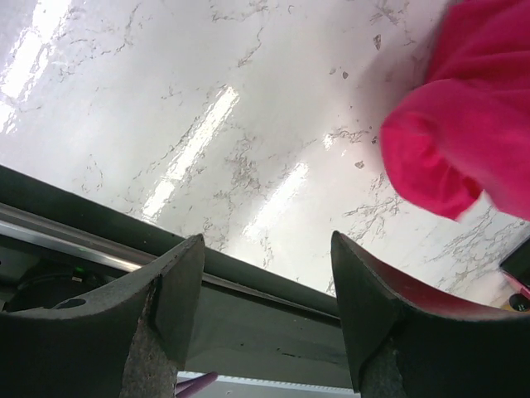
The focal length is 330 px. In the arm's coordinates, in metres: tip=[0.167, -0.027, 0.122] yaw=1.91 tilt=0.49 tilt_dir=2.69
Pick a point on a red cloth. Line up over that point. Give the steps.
Red cloth: pixel (484, 70)
Spot straight below the gripper: (212, 150)
Offset right in the picture ≈ 0.176 m
Offset up in the picture ≈ 0.054 m
Picture right, in the arm's axes = (cos(yaw), sin(yaw)) = (cos(1.91), sin(1.91)) = (-0.333, 0.943)
Picture up, in the arm's axes = (-sin(yaw), cos(yaw)) = (-0.943, -0.333)
Move = offset right * picture right + offset up * picture up = 0.176 * (-0.333, 0.943) + 0.054 * (-0.943, -0.333) = (-0.110, 0.148) m
Goal = tip + move = (0.167, -0.027) + (-0.110, 0.148) = (0.057, 0.121) m
Distance to move = sqrt((-0.110)^2 + 0.148^2) = 0.184 m
Already lined up (within 0.02 m)? 0.184 >= 0.02, so no
